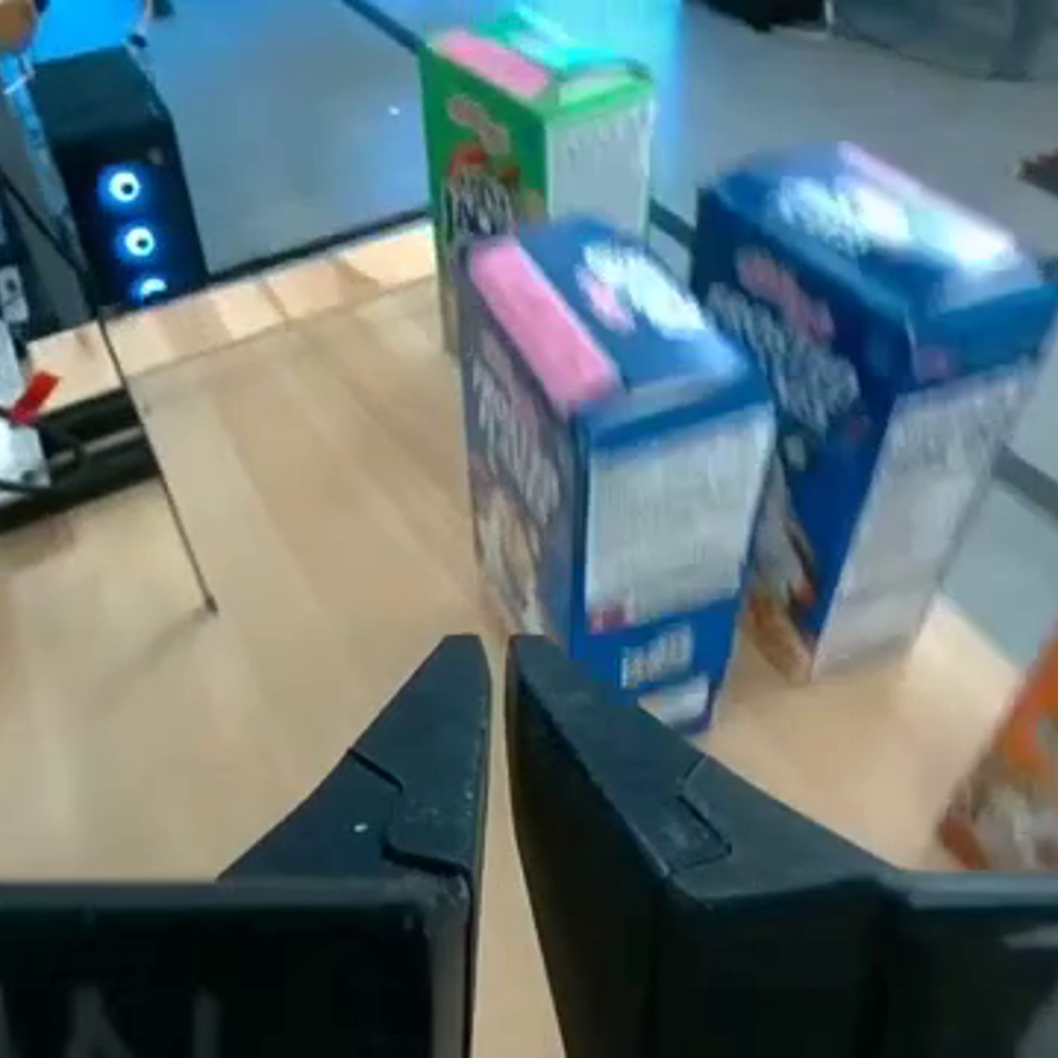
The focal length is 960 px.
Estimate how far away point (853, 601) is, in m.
0.241
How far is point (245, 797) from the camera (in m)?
0.422
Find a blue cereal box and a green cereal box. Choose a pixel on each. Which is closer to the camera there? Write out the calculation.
Blue cereal box: at (886, 298), depth ~ 18.8 cm
Green cereal box: at (533, 101), depth ~ 26.5 cm
Depths: 18.8 < 26.5
Closer to the camera: blue cereal box
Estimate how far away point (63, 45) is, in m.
2.245
